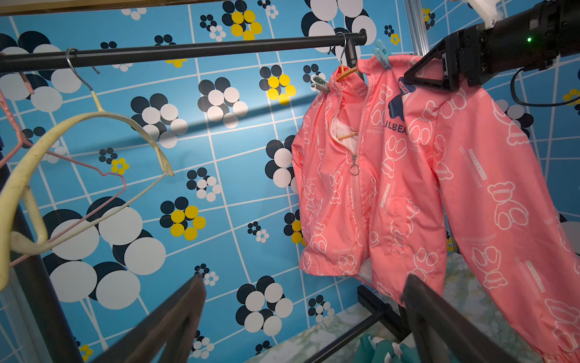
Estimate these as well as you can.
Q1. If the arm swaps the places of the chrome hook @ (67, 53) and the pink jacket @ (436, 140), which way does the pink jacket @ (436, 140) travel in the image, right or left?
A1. left

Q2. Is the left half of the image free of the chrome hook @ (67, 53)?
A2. no

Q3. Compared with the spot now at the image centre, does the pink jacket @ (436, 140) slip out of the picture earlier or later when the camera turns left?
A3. earlier

